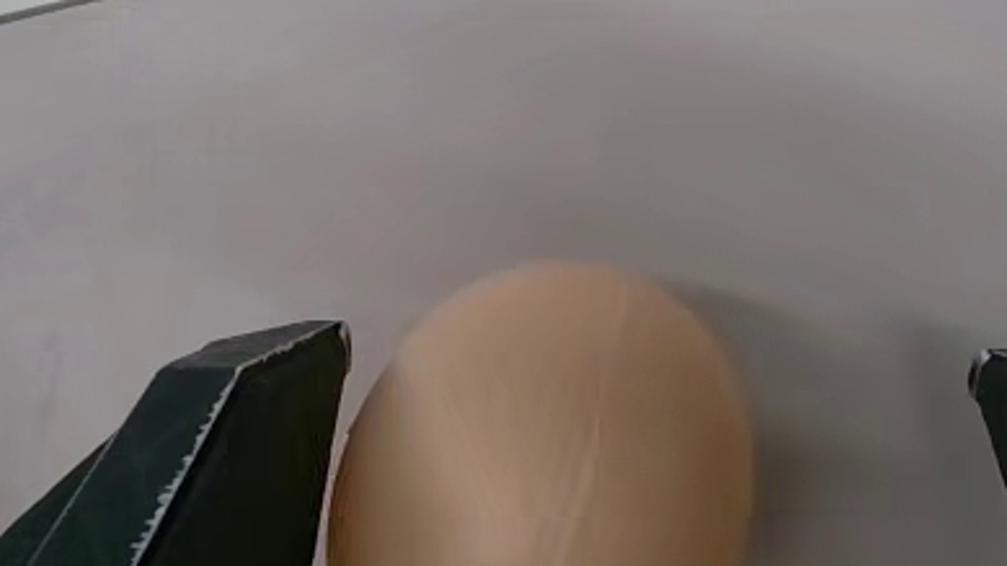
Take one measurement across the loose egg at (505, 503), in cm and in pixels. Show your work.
Real span ≈ 3.8 cm
Opposite edges: (332, 500), (753, 508)
Span in the image = √((753 − 332)² + (508 − 500)²) = 421 px
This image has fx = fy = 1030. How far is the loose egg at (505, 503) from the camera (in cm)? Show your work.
Distance from the camera = focal length × real span / span in the image = 1030 × 3.8 / 421 = 9.3 cm
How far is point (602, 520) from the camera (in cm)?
8.9
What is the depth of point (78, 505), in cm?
6.2
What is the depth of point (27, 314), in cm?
12.2
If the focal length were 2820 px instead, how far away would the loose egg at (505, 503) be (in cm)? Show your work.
Distance from the camera = focal length × real span / span in the image = 2820 × 3.8 / 421 = 25.5 cm
